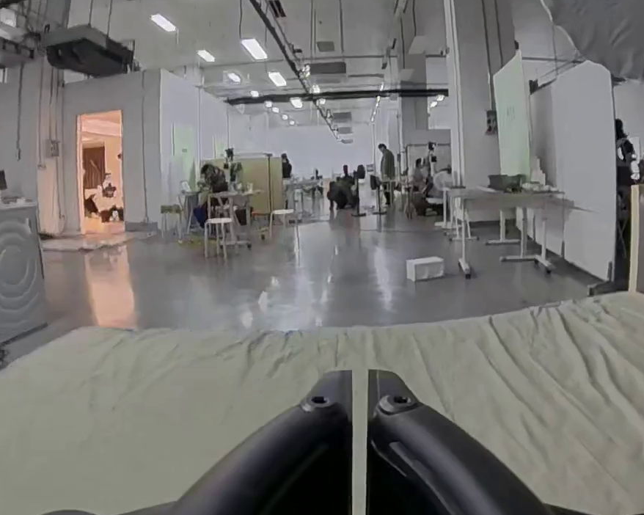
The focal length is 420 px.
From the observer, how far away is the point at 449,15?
5.795 m

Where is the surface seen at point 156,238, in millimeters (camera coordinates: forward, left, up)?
(6558, 2716, 246)

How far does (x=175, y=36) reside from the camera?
742.5 cm

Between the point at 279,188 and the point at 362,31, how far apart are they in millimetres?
3894

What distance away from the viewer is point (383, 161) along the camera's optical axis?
777.7 centimetres

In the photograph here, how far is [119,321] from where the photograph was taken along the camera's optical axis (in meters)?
2.941

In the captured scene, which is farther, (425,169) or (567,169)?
(425,169)

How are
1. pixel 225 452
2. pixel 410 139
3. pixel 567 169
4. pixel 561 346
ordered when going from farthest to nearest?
pixel 410 139 → pixel 567 169 → pixel 561 346 → pixel 225 452

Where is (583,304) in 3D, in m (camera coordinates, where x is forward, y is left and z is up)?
(1.211, -0.859, -0.185)

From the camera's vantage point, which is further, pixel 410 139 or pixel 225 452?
pixel 410 139

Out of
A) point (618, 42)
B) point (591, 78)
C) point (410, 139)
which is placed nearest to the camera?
point (618, 42)

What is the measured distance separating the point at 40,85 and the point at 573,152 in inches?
332.07

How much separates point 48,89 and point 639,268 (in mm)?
8824

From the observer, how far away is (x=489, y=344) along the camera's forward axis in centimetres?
105.0

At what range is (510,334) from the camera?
1.102 m

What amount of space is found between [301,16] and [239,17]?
161.8 centimetres

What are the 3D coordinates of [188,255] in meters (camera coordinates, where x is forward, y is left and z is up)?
(5.411, 1.768, -0.008)

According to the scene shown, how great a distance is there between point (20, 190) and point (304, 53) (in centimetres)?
646.8

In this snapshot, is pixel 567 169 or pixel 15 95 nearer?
pixel 567 169

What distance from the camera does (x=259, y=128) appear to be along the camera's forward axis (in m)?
8.041

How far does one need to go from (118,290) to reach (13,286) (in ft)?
5.168

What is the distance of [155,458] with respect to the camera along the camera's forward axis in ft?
2.160

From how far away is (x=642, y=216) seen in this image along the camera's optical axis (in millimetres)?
1156
